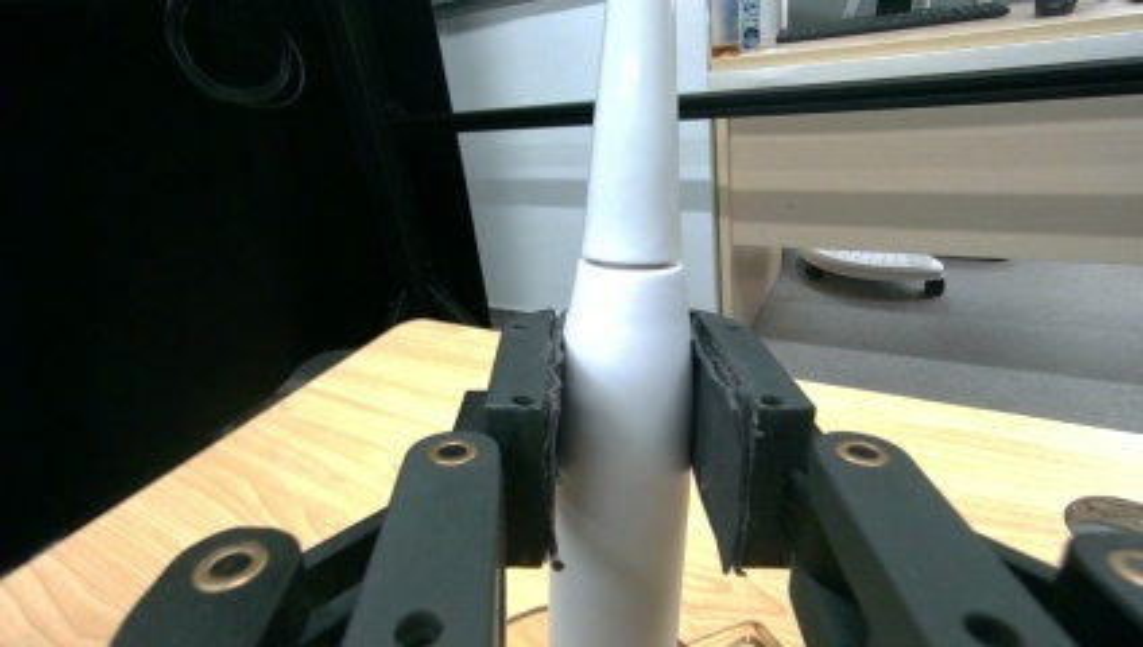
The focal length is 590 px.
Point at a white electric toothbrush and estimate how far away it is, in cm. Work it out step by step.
Position in the image: (624, 451)
Edge pixels: (567, 321), (689, 327)
Size in the image = √((689 - 567)² + (327 - 321)²) = 122 px
True size ≈ 2.0 cm
Depth = focal length · true size / size in the image = 590 · 2.0 / 122 = 9.7 cm
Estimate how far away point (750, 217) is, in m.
1.313
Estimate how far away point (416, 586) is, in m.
0.051
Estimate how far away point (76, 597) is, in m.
0.329
